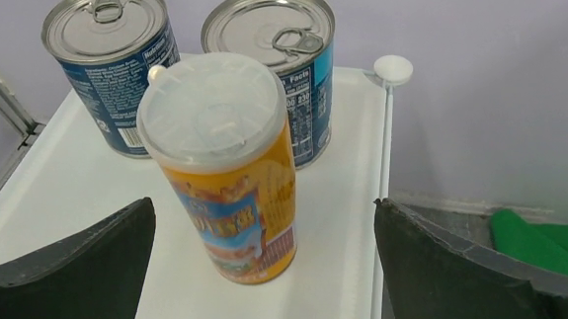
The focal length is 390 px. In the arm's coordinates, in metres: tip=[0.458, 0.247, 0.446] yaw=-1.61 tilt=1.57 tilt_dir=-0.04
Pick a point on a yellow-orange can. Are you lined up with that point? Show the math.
Yellow-orange can: at (213, 126)
Going straight down, the gripper lands at: (278, 314)
Offset right in the image ≈ -0.018 m
Offset up in the image ≈ 0.031 m
Image right, in the arm's axes = (cos(yaw), sin(yaw)) = (cos(-1.61), sin(-1.61)) = (-0.039, -0.999)
Image up, in the arm's axes = (-sin(yaw), cos(yaw)) = (0.999, -0.039)
Move = offset right × image right + offset up × image up = -0.018 × (-0.039, -0.999) + 0.031 × (0.999, -0.039) = (0.032, 0.017) m
New position = tip + move = (0.458, 0.247) + (0.032, 0.017) = (0.490, 0.264) m
Length of the move = √(0.032² + 0.017²) = 0.036 m
Lined up (within 0.02 m)? 0.036 ≥ 0.02, so no
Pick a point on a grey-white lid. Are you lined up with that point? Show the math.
Grey-white lid: at (280, 27)
Going straight down, the gripper lands at: (278, 314)
Offset right in the image ≈ 0.010 m
Offset up in the image ≈ 0.146 m
Image right, in the arm's axes = (cos(yaw), sin(yaw)) = (cos(-1.61), sin(-1.61)) = (-0.039, -0.999)
Image up, in the arm's axes = (-sin(yaw), cos(yaw)) = (0.999, -0.039)
Move = offset right × image right + offset up × image up = 0.010 × (-0.039, -0.999) + 0.146 × (0.999, -0.039) = (0.145, -0.016) m
New position = tip + move = (0.458, 0.247) + (0.145, -0.016) = (0.603, 0.231) m
Length of the move = √(0.145² + (-0.016)²) = 0.146 m
Lined up (within 0.02 m)? 0.146 ≥ 0.02, so no
